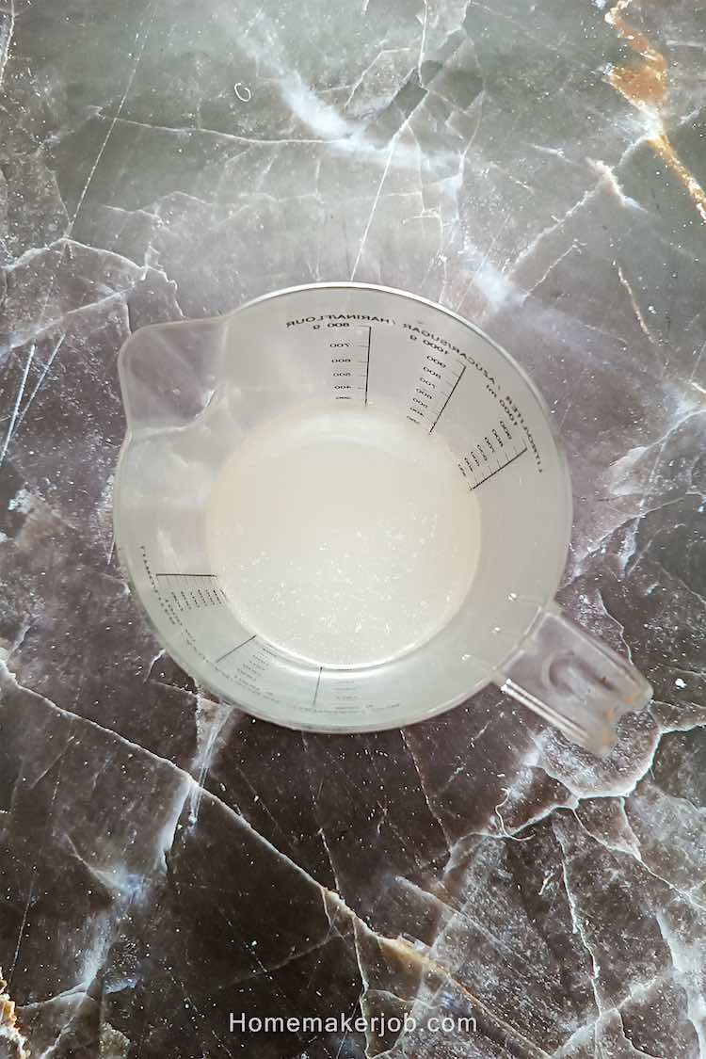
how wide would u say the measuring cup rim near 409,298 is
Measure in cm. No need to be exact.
Approximately 14 centimeters.
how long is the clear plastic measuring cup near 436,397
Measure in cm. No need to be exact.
20 centimeters.
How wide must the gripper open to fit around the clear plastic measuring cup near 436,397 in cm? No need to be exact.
It measures about 14 centimeters.
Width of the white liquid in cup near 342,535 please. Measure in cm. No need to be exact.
9 centimeters wide.
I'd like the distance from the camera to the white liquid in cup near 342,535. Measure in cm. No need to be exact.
It's roughly 37 centimeters from the lens.
